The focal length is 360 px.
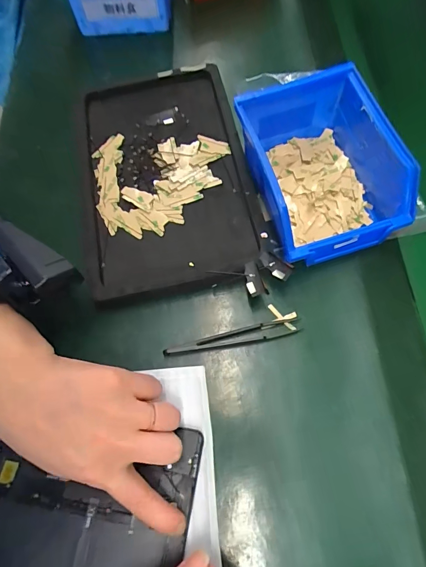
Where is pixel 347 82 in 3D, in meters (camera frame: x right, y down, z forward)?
(0.114, -0.170, 0.303)

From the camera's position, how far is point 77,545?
0.245 m

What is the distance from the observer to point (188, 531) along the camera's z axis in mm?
245

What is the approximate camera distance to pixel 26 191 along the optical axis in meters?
0.406

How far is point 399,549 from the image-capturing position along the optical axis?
0.787 feet

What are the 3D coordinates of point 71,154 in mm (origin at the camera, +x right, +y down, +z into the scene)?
(-155, -142, 394)

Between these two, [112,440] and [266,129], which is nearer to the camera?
[112,440]

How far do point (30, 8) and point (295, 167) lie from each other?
0.558 metres

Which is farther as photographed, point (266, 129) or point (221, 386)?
point (266, 129)

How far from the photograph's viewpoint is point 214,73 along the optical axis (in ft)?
1.321

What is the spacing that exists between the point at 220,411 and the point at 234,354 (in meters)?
0.046

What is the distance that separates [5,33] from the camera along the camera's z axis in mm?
662

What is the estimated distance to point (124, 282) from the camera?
30.2cm

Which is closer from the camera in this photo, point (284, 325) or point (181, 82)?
point (284, 325)

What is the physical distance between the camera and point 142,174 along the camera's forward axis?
355 mm

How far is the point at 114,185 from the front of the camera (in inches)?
13.82

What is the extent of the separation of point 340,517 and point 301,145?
0.314 meters

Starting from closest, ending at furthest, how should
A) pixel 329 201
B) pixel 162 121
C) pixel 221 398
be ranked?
pixel 221 398 → pixel 329 201 → pixel 162 121

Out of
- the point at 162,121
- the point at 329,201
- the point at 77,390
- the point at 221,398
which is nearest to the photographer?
the point at 77,390

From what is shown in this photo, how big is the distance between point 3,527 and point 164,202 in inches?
11.09

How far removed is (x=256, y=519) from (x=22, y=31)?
80.3cm

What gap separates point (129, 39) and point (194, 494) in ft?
1.772

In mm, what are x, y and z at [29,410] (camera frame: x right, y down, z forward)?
(-110, 76, 215)
